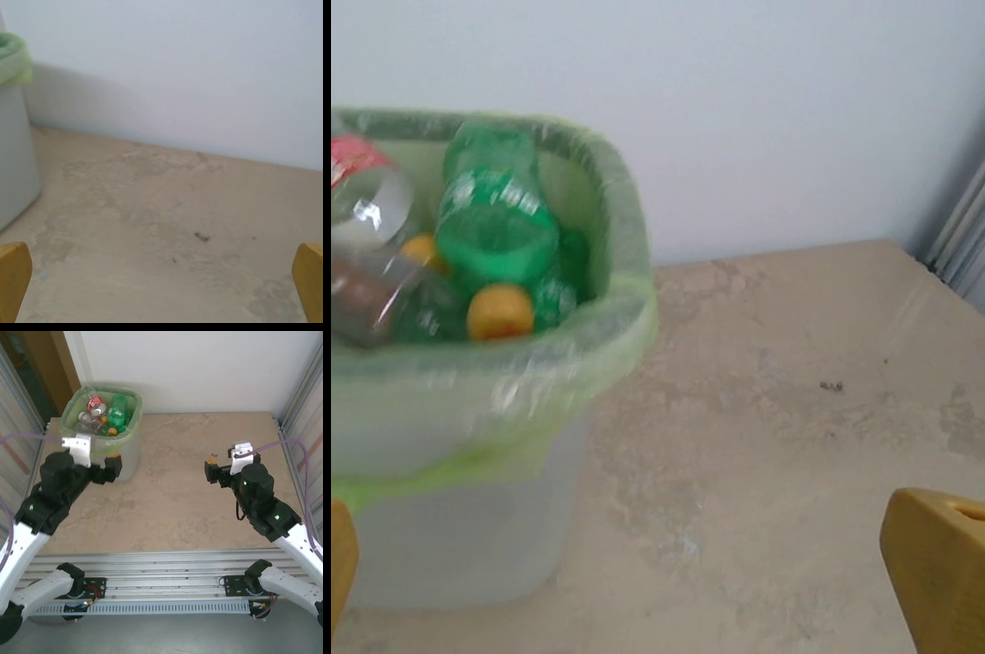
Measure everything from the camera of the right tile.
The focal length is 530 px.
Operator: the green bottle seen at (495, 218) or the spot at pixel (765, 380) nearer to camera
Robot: The green bottle seen at (495, 218)
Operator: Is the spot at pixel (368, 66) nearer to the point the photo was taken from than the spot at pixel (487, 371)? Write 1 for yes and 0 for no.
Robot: 0
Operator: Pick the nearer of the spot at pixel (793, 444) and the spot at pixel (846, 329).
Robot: The spot at pixel (793, 444)
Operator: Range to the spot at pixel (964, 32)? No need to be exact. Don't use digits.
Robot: Seventy-three centimetres
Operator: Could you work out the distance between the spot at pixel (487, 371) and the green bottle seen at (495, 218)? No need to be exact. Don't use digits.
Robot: Ten centimetres
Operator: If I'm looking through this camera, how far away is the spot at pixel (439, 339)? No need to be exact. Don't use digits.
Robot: Twenty-five centimetres
